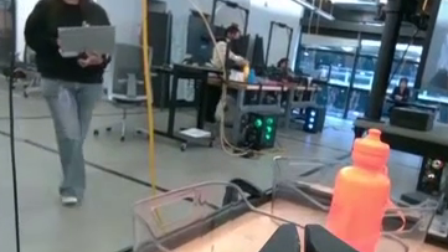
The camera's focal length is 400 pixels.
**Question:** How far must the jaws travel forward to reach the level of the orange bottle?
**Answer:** 38.8 centimeters

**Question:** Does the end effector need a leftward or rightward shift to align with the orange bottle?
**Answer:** Right

